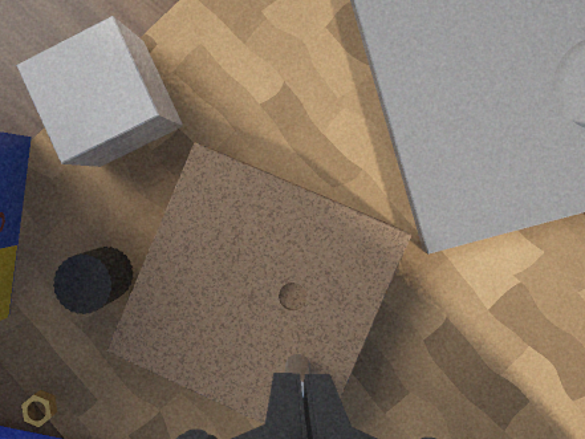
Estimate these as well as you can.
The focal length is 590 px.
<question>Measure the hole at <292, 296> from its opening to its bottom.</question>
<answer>0.3 cm.</answer>
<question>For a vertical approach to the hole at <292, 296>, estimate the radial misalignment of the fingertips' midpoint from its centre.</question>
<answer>0.8 cm.</answer>
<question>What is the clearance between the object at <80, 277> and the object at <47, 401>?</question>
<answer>4.9 cm.</answer>
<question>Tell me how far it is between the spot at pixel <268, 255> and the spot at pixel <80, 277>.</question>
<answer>7.8 cm.</answer>
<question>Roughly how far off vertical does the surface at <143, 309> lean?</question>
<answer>90 degrees.</answer>
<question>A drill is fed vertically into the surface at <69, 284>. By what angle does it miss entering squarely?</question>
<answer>0 degrees.</answer>
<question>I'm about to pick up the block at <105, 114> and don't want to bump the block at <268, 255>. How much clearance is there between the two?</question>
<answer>1.5 cm.</answer>
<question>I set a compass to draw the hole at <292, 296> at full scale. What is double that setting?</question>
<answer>1.1 cm.</answer>
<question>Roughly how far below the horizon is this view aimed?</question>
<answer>86 degrees.</answer>
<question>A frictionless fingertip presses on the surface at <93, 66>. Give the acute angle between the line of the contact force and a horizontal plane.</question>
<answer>90 degrees.</answer>
